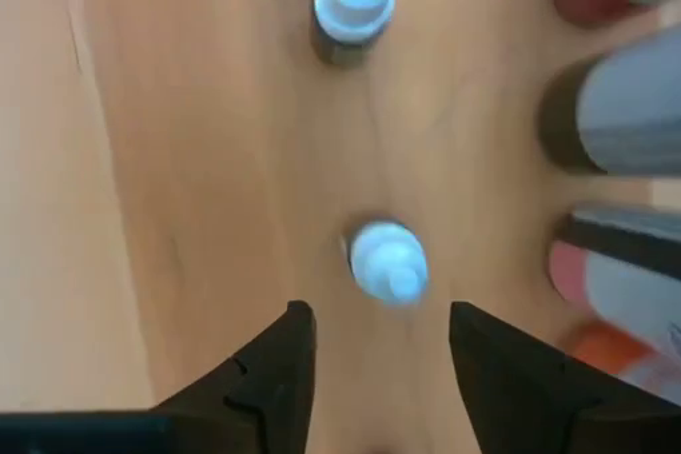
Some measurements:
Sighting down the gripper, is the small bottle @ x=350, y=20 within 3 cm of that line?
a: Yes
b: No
b
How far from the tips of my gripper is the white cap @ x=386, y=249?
1.7 cm
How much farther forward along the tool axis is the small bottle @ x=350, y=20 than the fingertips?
0.7 cm
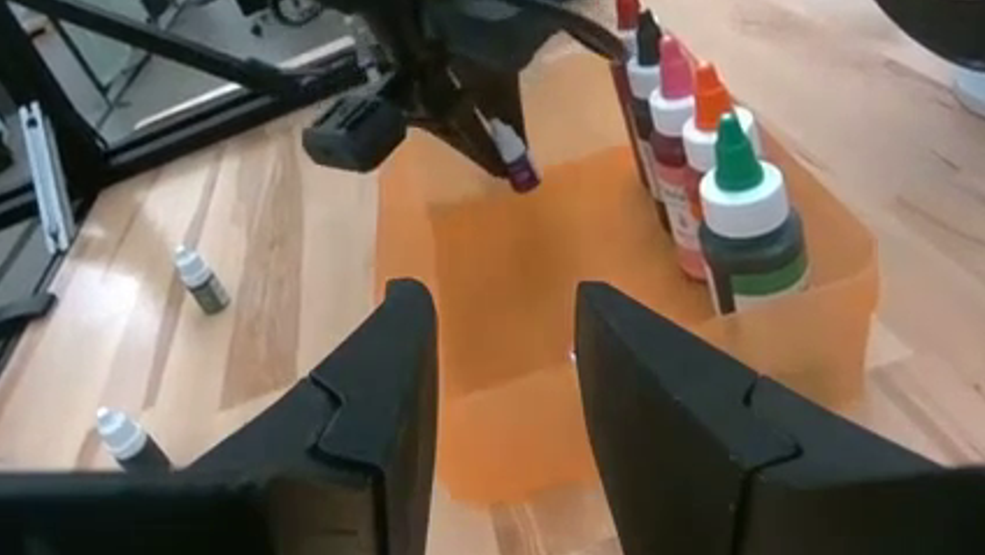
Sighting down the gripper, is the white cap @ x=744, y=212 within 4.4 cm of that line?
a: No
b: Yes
a
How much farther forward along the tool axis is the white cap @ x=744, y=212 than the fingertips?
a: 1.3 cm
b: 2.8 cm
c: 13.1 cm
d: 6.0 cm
c
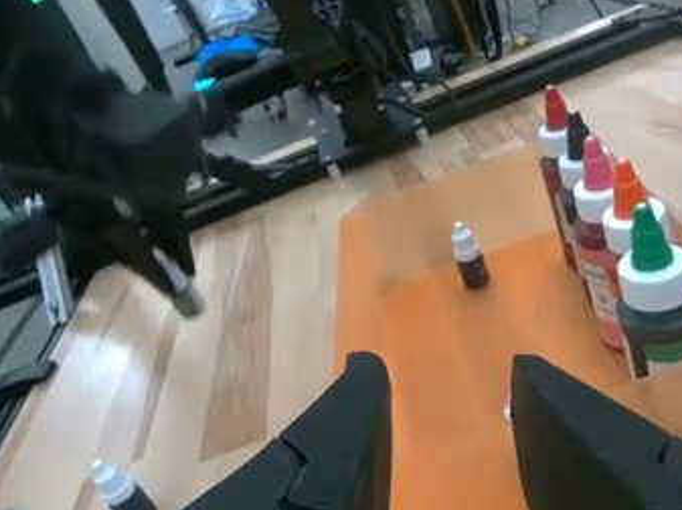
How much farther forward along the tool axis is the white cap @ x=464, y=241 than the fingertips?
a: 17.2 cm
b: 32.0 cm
b
